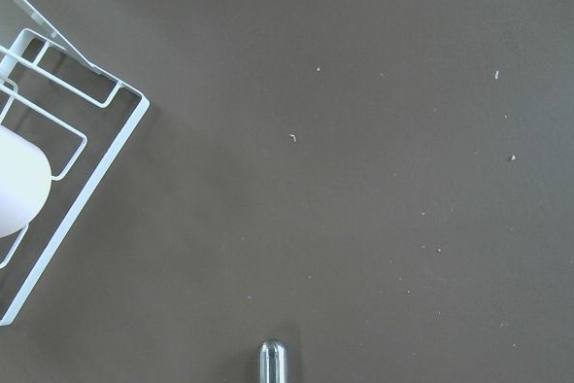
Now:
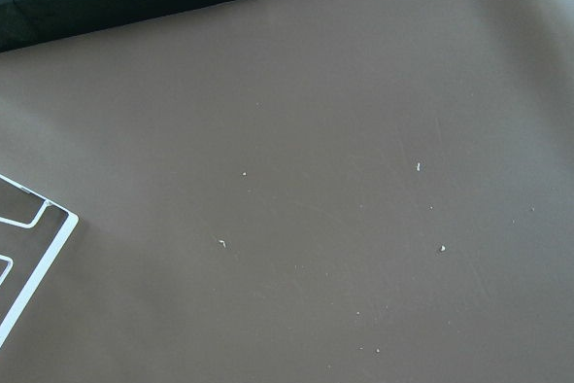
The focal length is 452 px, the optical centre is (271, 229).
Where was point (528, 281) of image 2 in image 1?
out of view
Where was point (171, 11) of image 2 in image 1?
out of view
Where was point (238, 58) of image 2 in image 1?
out of view
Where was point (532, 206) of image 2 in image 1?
out of view
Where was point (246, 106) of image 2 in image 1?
out of view
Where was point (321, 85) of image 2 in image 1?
out of view
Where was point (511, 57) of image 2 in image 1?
out of view
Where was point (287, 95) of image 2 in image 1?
out of view
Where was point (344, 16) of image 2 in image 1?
out of view
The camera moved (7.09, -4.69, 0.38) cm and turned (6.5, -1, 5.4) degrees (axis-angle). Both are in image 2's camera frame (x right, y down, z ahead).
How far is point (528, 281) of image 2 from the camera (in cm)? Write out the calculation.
Match in image 1: out of view, so can't triangulate
Depth by eye ~ 34.9 cm
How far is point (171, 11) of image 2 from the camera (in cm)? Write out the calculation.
Match in image 1: out of view, so can't triangulate
Depth by eye ~ 42.9 cm
